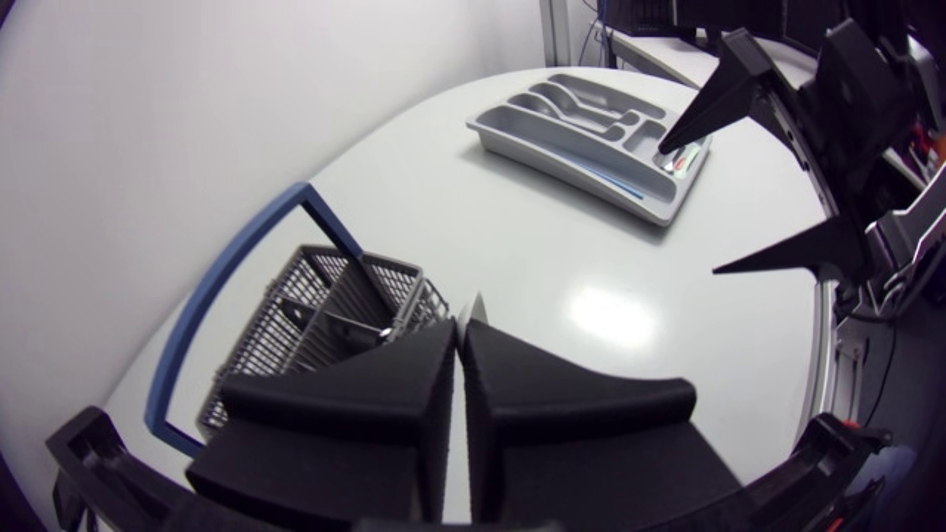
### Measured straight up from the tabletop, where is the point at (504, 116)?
3.7 centimeters

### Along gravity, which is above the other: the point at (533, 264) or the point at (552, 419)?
the point at (552, 419)

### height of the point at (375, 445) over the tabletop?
27.4 centimeters

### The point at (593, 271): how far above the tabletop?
0.0 centimeters

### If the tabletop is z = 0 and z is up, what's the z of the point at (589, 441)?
26.7 centimeters

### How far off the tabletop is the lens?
31.9 centimeters

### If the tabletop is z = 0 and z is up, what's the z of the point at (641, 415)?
26.9 centimeters

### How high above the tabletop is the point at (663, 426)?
26.4 centimeters

